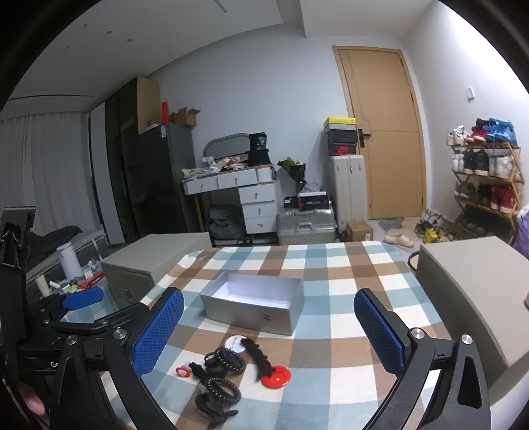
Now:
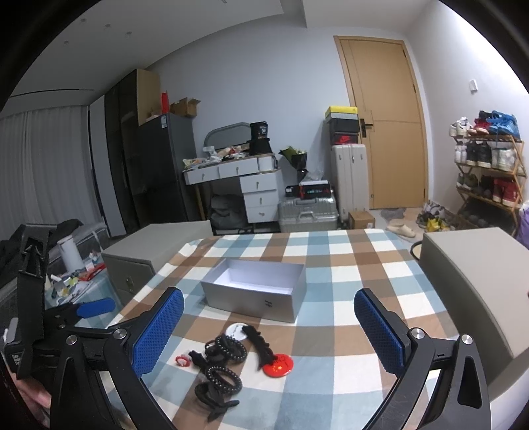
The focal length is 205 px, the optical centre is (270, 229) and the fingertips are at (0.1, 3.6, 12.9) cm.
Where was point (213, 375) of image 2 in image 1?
[212, 386]
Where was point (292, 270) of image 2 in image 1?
[289, 284]
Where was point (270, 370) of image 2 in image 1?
[268, 381]
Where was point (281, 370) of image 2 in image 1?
[279, 381]
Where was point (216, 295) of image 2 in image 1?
[215, 308]
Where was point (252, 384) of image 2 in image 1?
[250, 394]
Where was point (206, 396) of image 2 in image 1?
[206, 406]
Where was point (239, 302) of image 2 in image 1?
[238, 315]
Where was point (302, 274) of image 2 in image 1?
[299, 287]
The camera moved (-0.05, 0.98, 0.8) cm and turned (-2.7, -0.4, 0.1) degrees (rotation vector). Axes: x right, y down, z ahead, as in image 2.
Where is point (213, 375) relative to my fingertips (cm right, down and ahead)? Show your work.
Match in image 1: (212, 386)
Lens distortion: too large to triangulate
Depth ~ 20.0 cm
Right of the camera ~ -7.2 cm
Down from the camera ~ 18.1 cm
From the fingertips = (right, down, depth) - fingertips = (-7.2, 18.1, 20.0) - (0.1, 3.6, 12.9) = (-7.3, 14.5, 7.1) cm
Between the fingers? no
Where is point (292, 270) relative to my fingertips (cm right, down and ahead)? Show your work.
Match in image 1: (289, 284)
Lens distortion: small
With the camera's turn undone = (289, 284) rotated by (2.7, 0.4, -0.1) degrees = (290, 274)
Shift in y = 274 - 270 = 4 px, too small to triangulate
Depth ~ 39.1 cm
Right of the camera = (x - centre x) * depth / focal length = (292 - 270) * 39.1 / 205 = 4.2 cm
Down from the camera = (y - centre y) * depth / focal length = (270 - 229) * 39.1 / 205 = 7.8 cm
From the fingertips = (right, down, depth) - fingertips = (4.2, 7.8, 39.1) - (0.1, 3.6, 12.9) = (4.1, 4.2, 26.2) cm
Between the fingers? no
